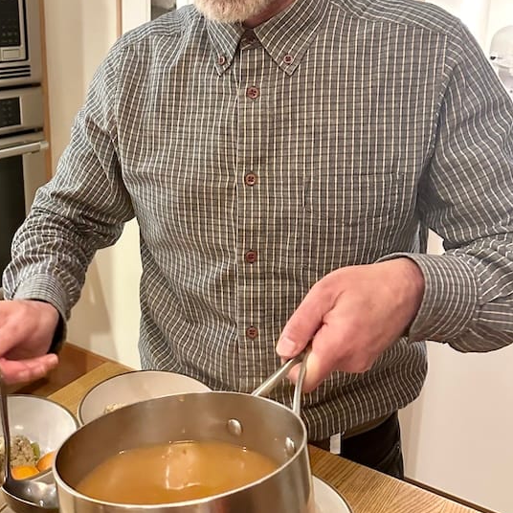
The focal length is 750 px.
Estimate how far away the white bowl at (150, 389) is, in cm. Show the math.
Opposite edges: (77, 418), (202, 383)
Actual size ≈ 18.4 cm
Size in the image = sqrt((202 - 77)^2 + (418 - 383)^2) = 130 px
Depth = focal length * actual size / size in the image = 750 * 18.4 / 130 = 106.2 cm
